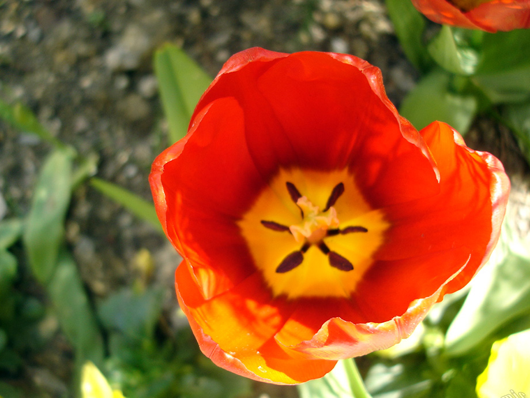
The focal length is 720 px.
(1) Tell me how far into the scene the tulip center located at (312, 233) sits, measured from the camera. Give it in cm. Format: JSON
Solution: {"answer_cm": 19.3}
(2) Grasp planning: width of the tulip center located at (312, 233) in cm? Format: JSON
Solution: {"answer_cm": 3.4}
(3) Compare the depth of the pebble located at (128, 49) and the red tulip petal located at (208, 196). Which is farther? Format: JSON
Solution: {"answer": "pebble"}
